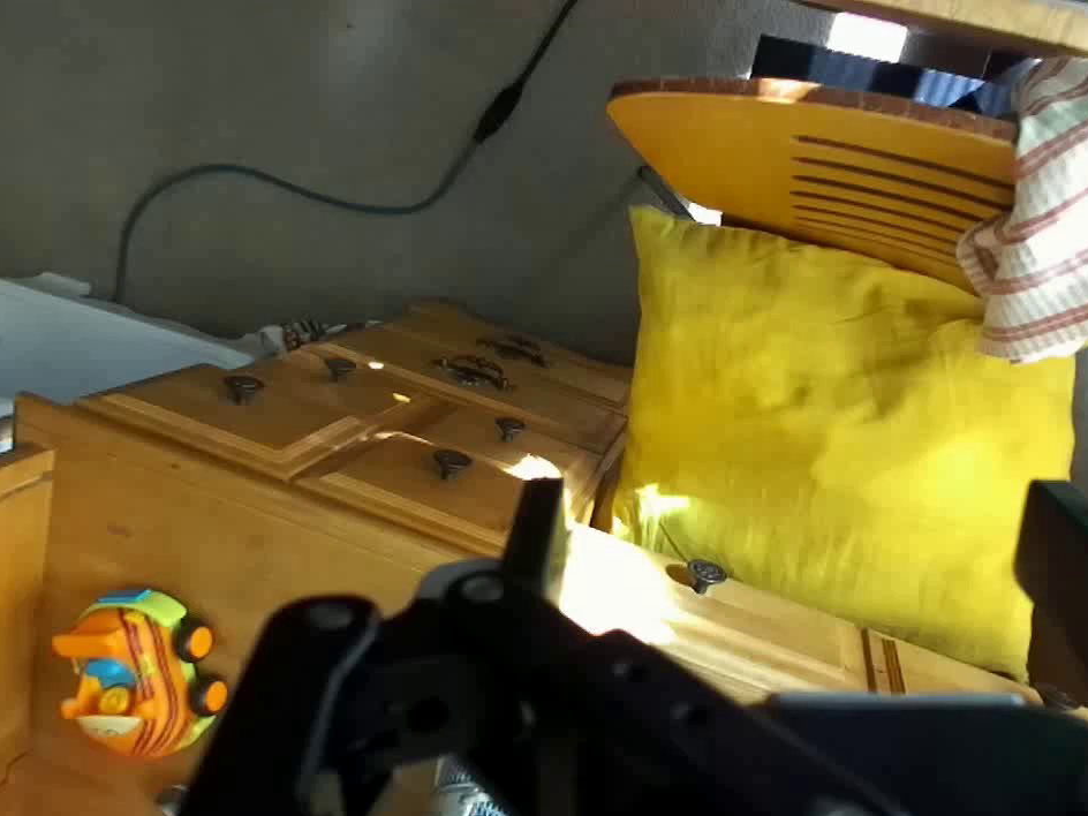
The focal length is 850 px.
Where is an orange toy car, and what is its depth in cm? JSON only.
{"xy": [134, 681], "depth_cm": 57.8}
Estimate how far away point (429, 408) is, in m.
0.83
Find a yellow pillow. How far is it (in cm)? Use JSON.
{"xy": [843, 414], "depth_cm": 71.9}
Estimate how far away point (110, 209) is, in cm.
137.2
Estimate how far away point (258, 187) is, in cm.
131.4
